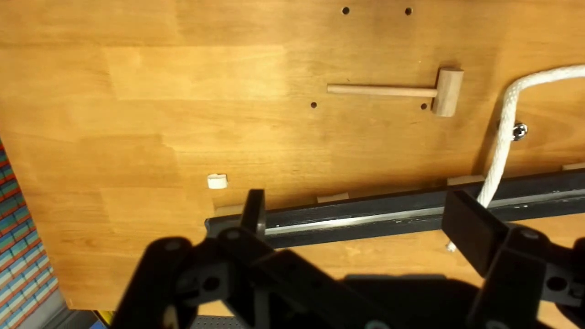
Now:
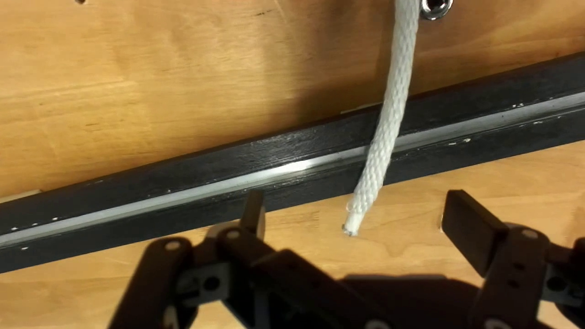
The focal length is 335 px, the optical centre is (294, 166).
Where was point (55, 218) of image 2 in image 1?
[277, 225]
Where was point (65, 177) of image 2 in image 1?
[267, 198]
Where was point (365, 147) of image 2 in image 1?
hidden
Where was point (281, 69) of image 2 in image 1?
[417, 152]
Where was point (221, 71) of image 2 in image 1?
[382, 149]
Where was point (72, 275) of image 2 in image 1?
hidden
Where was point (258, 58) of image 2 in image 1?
[406, 145]
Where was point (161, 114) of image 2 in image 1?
[338, 169]
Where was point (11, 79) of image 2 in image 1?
[257, 142]
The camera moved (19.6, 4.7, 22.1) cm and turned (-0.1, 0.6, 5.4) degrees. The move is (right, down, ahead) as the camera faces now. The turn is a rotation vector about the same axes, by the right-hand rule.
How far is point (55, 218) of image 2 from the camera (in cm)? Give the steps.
In image 1: (277, 225)
Lens distortion: small
Without the rotation = (277, 225) rotated by (0.1, -0.6, -5.4) degrees = (279, 226)
Parallax in x = 279 - 55 = 224 px
Pixels from centre = 279 - 294 = -15 px
Depth = (focal length × move right - pixels from centre × move ahead) / parallax = (335 × 19.6 - (-15) × 22.1) / 224 = (6566 - (-331.5)) / 224 = 6897.5 / 224 = 30.8 cm
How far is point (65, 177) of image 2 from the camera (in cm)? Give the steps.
In image 1: (267, 198)
Lens distortion: small
Without the rotation = (267, 198) rotated by (0.1, -0.6, -5.4) degrees = (267, 200)
Parallax in x = 267 - 65 = 202 px
Pixels from centre = 267 - 294 = -27 px
Depth = (focal length × move right - pixels from centre × move ahead) / parallax = (335 × 19.6 - (-27) × 22.1) / 202 = (6566 - (-596.7)) / 202 = 7162.7 / 202 = 35.5 cm
